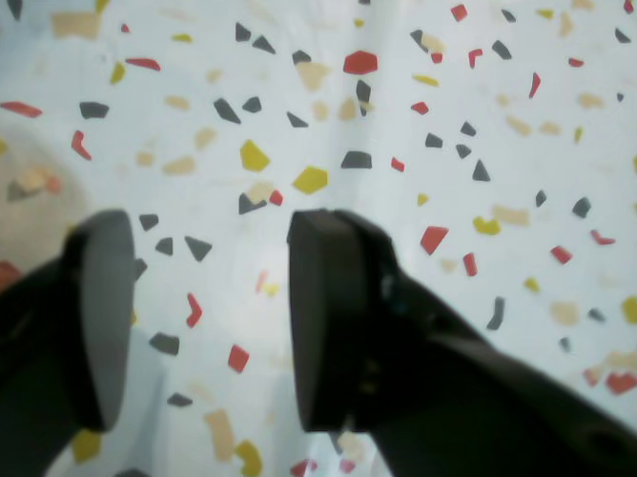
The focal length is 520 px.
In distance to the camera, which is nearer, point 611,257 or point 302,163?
point 302,163

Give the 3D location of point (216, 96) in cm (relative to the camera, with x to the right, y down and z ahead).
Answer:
(-4.2, -5.8, 21.1)

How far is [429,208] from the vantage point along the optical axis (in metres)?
0.23

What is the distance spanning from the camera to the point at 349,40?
241mm

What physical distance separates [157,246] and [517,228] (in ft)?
0.51

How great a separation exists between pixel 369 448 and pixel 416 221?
0.308 ft

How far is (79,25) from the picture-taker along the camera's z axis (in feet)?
0.65

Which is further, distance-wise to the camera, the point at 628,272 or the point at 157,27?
the point at 628,272

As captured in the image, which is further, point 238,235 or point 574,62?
point 574,62

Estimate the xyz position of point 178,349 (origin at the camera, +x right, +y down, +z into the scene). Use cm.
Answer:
(-5.0, 4.0, 17.9)

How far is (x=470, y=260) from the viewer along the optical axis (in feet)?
0.76

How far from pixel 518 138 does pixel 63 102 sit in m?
0.20

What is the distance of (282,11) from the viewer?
23.3 cm

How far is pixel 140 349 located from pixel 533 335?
0.16 m

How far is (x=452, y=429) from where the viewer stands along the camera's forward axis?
75mm

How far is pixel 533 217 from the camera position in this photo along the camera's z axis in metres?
0.25

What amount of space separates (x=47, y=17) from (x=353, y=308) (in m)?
0.18

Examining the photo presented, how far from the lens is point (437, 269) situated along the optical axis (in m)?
0.23

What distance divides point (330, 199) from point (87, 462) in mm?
134

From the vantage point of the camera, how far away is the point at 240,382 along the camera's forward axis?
0.18m

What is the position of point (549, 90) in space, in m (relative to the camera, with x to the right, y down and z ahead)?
(0.106, -0.069, 0.272)

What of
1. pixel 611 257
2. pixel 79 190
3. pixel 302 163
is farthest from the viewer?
pixel 611 257

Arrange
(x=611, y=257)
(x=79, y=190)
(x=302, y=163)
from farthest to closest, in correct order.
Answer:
1. (x=611, y=257)
2. (x=302, y=163)
3. (x=79, y=190)
